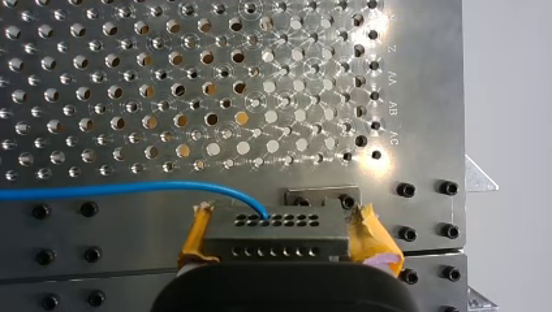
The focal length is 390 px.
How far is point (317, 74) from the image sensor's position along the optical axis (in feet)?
0.857

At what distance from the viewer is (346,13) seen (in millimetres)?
260

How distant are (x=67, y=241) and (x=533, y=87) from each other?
1.142 ft

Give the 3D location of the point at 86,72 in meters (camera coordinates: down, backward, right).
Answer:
(-0.061, -0.252, -0.122)

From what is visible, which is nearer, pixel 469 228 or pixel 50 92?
pixel 50 92

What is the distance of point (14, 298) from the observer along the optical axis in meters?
0.259

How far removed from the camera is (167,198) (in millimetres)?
261

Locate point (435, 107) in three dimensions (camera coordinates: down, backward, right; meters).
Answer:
(-0.041, -0.268, 0.108)

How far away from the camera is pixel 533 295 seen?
1.050 feet

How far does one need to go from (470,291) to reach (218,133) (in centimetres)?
23.3

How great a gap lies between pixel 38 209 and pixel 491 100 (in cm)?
32.5

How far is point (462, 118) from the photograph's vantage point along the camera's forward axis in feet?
0.886

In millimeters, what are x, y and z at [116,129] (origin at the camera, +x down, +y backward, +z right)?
(-25, -256, -105)

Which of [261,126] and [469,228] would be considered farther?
[469,228]

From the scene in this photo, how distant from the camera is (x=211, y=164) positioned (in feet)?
0.857

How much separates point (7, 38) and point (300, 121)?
0.635 ft

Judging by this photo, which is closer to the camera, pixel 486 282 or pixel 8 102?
pixel 8 102

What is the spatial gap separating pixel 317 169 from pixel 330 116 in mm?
37

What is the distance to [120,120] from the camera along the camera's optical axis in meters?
0.258

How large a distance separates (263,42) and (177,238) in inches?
5.61

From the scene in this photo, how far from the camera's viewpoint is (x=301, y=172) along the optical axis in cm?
26.5
